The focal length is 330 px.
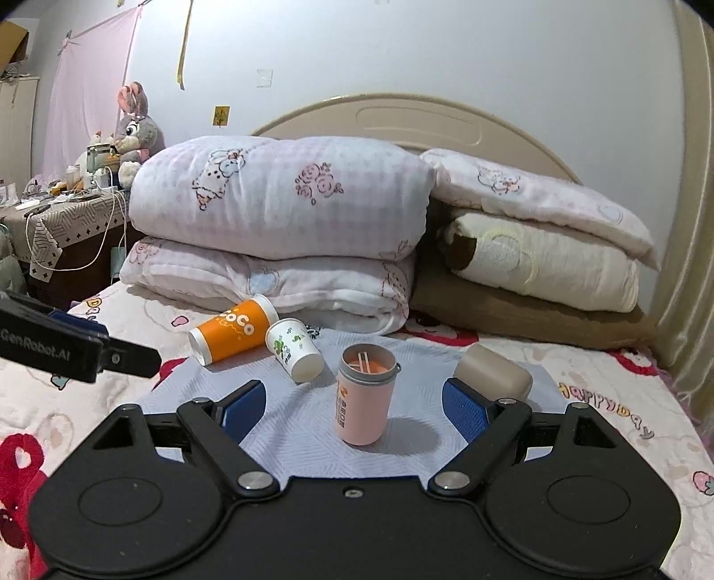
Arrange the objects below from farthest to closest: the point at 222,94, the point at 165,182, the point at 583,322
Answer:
1. the point at 222,94
2. the point at 583,322
3. the point at 165,182

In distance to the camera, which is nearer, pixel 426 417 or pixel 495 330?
pixel 426 417

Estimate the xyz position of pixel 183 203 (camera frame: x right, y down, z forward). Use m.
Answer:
(-0.320, -0.202, 0.549)

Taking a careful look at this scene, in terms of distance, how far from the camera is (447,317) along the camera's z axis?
0.676 meters

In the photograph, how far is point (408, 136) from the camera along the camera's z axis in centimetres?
93.1

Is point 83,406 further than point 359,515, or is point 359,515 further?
point 83,406

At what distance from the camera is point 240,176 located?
54.4 cm

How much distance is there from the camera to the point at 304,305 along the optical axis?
0.593 m

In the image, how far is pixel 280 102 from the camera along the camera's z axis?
1027mm

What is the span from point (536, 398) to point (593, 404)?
161 millimetres

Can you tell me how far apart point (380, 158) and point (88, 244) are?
112.8 cm

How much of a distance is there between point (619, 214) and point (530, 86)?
573mm

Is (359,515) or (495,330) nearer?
(359,515)

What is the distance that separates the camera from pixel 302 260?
609 millimetres

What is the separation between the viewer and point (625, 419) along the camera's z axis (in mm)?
436

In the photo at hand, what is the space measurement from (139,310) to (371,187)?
0.528 metres

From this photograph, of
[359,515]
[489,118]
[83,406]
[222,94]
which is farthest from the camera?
[222,94]

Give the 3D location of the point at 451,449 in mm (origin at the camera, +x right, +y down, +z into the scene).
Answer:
(121, 171, 370)

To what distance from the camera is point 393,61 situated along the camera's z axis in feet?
2.870

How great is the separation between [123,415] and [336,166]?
52.4cm

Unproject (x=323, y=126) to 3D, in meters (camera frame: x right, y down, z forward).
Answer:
(-0.095, -0.600, 0.967)

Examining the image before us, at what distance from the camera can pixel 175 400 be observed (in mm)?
386

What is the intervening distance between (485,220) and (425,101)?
21.19 inches
